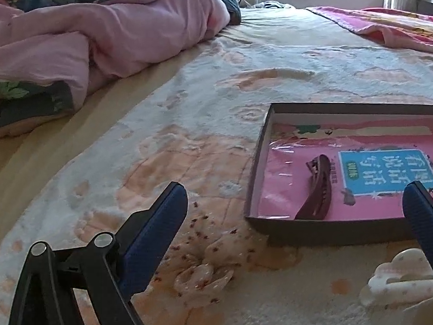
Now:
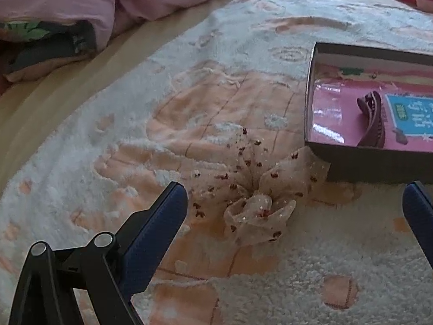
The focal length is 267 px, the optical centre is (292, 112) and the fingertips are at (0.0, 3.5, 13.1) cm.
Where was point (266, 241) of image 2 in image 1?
[208, 304]
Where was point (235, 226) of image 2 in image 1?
[181, 293]
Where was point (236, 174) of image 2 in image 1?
[187, 245]
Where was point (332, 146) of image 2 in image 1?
[268, 221]
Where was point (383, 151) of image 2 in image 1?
[320, 223]
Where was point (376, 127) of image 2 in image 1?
[318, 194]
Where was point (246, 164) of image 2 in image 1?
[197, 235]
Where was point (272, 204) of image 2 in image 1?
[213, 274]
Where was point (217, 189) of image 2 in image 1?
[171, 258]
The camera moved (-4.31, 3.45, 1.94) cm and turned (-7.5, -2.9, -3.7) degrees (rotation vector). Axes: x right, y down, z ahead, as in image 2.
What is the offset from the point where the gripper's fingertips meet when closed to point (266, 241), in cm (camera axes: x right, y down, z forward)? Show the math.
Match in image 1: (208, 304)
Lens distortion: too large to triangulate
Depth by eye ≈ 15.5 cm
Right of the camera ≈ -1.7 cm
Down from the camera ≈ 8.2 cm
From the fingertips = (right, down, depth) - fingertips = (-1.7, 8.2, 15.5) - (0.0, 3.5, 13.1) = (-1.7, 4.7, 2.4) cm
Between the fingers? no
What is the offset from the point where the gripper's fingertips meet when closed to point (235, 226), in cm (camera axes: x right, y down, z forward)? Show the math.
Match in image 1: (181, 293)
Lens distortion: too large to triangulate
Depth by eye ≈ 15.6 cm
Right of the camera ≈ -3.7 cm
Down from the camera ≈ 7.3 cm
From the fingertips = (right, down, depth) - fingertips = (-3.7, 7.3, 15.6) - (0.0, 3.5, 13.1) = (-3.7, 3.8, 2.5) cm
Between the fingers? no
